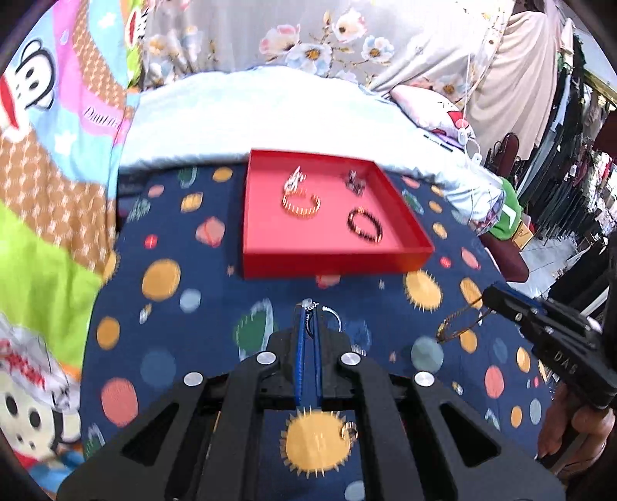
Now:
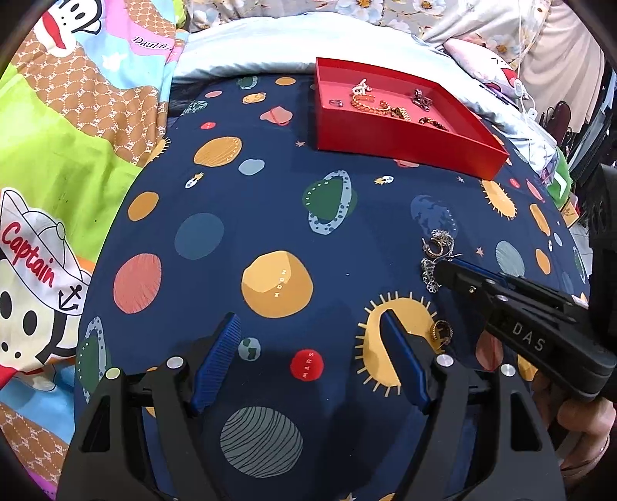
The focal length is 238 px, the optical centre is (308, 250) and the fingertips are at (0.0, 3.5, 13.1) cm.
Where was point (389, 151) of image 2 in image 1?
[310, 273]
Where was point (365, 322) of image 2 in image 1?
[286, 430]
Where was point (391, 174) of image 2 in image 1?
[311, 296]
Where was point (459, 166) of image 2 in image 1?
[382, 269]
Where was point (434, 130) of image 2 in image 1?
[354, 251]
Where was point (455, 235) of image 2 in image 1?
[368, 349]
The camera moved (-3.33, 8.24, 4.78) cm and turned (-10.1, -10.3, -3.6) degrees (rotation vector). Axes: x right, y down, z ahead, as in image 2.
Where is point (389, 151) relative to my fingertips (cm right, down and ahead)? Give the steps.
Same point in image 1: (310, 273)
Lens distortion: too large to triangulate
Depth by eye ≈ 22.1 cm
Right of the camera ≈ 8.3 cm
Down from the camera ≈ -10.3 cm
Offset = (right, down, depth) - fingertips = (8.3, -10.3, 22.1) - (0.0, 3.5, 13.1) = (8.3, -13.8, 9.0) cm
Between the fingers? no
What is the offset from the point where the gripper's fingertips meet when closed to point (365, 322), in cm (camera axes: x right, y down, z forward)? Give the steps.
Same point in image 1: (286, 430)
Lens distortion: too large to triangulate
Depth by eye ≈ 14.4 cm
Right of the camera ≈ 3.6 cm
Down from the camera ≈ 4.6 cm
Offset = (right, down, depth) - fingertips = (3.6, 4.6, 14.4) - (0.0, 3.5, 13.1) = (3.6, 1.1, 1.3) cm
Between the fingers? maybe
